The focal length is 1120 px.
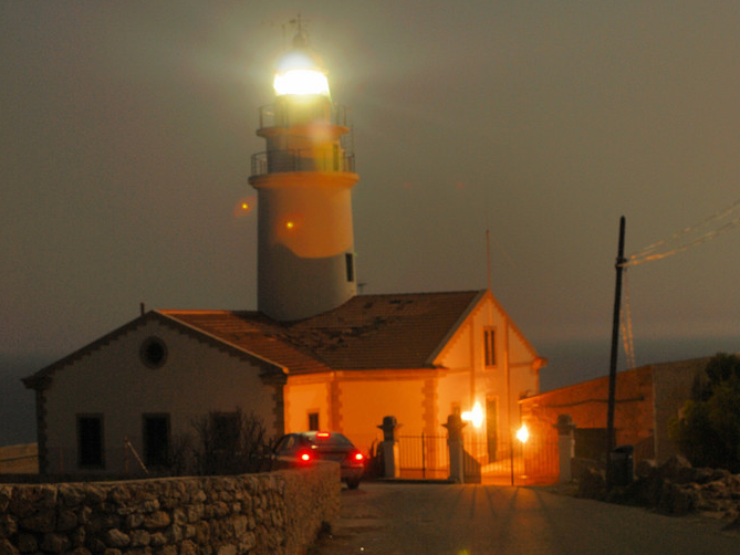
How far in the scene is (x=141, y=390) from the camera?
1280 inches

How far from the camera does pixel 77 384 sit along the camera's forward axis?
109 feet

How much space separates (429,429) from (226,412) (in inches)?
258

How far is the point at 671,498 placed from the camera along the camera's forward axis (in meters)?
18.4

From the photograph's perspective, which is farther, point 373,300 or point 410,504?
point 373,300

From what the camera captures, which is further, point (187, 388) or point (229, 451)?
point (187, 388)

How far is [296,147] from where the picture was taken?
38.0m

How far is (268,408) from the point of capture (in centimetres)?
3099

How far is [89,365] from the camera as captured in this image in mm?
33271

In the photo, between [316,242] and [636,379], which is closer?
[636,379]

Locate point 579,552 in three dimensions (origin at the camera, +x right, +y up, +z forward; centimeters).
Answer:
(238, -313, 1263)

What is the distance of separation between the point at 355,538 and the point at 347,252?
87.1 feet

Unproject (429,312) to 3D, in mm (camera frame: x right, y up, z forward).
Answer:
(2012, -1175, 37703)

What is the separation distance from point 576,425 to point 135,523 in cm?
2721

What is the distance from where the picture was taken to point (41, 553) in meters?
8.83

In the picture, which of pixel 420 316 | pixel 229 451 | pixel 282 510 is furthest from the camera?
pixel 420 316

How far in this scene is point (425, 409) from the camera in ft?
113

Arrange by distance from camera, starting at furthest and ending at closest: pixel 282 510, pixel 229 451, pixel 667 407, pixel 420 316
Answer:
1. pixel 420 316
2. pixel 667 407
3. pixel 229 451
4. pixel 282 510

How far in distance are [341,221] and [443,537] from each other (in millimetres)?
25894

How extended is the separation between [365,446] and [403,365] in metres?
2.73

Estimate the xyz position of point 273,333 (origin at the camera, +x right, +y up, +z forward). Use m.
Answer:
(-3.10, -1.80, 36.11)

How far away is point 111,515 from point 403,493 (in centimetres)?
1273

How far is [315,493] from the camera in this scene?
13.3 metres
